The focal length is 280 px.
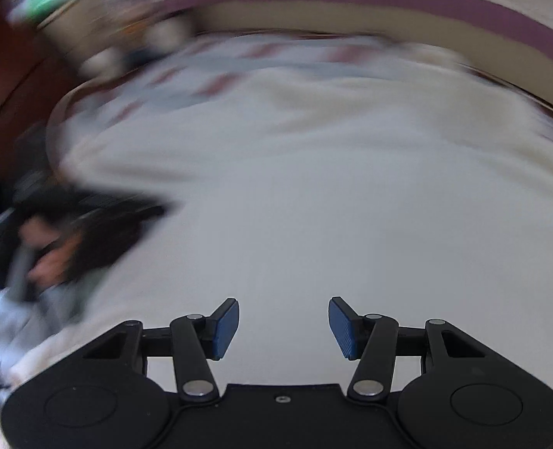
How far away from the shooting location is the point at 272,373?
21.4 cm

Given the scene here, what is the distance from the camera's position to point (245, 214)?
310 mm

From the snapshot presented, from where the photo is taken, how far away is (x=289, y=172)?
1.051 ft

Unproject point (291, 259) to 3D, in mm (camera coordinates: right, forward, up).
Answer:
(13, 267, -32)

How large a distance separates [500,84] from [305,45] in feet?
1.219

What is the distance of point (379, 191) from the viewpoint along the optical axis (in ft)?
0.899

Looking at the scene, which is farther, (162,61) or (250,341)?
(162,61)

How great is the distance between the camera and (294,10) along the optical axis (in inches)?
18.82

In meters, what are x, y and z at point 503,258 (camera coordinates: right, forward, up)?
(0.203, 0.197, -0.027)

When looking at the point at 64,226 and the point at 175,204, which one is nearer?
the point at 64,226

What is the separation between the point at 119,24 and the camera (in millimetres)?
604

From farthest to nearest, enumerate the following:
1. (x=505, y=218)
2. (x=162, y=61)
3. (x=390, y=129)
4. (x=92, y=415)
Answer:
1. (x=162, y=61)
2. (x=390, y=129)
3. (x=505, y=218)
4. (x=92, y=415)

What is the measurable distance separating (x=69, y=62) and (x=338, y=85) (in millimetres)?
916

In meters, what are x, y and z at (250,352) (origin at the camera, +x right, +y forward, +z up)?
(-0.022, 0.229, -0.109)

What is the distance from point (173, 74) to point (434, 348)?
0.751m

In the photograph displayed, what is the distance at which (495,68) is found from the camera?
0.296 m

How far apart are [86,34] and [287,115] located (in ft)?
2.877

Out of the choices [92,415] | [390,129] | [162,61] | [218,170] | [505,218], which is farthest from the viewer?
[162,61]

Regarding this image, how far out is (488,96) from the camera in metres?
0.243

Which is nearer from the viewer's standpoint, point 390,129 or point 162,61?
point 390,129

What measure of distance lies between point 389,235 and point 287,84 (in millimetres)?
237

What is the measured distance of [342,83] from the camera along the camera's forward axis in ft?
1.162

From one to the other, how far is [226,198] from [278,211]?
7.0 centimetres
